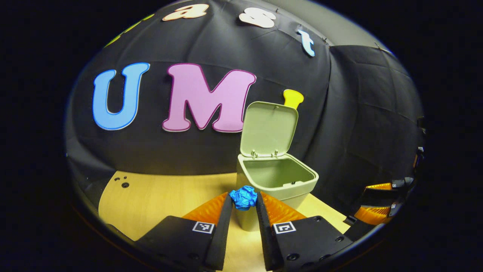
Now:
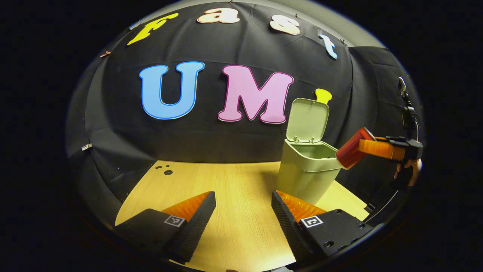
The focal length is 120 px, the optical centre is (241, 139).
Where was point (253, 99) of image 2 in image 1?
[203, 104]
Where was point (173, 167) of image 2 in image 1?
[129, 179]
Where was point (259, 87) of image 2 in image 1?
[211, 89]
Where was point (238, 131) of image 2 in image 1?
[188, 142]
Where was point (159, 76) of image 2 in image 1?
[107, 81]
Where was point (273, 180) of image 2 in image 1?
hidden
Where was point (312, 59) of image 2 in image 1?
[283, 55]
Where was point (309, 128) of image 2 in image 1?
[272, 139]
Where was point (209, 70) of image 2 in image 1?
[155, 72]
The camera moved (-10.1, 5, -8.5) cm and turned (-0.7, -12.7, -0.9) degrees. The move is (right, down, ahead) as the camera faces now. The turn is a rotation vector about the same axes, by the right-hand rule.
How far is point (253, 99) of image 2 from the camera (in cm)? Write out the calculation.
Same point in image 1: (203, 104)
Lens distortion: too large to triangulate
Depth ≈ 53.0 cm
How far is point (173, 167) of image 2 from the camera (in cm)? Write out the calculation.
Same point in image 1: (129, 179)
Lens distortion: too large to triangulate
Depth ≈ 62.7 cm
